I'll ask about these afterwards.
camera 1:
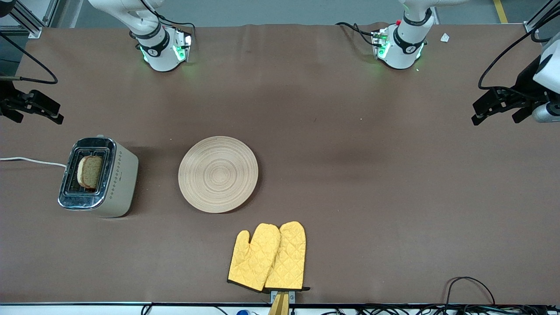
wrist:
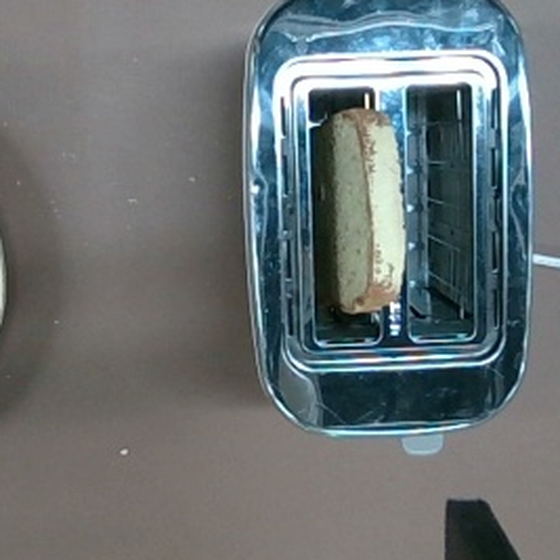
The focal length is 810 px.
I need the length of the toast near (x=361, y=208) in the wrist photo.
10.7 cm

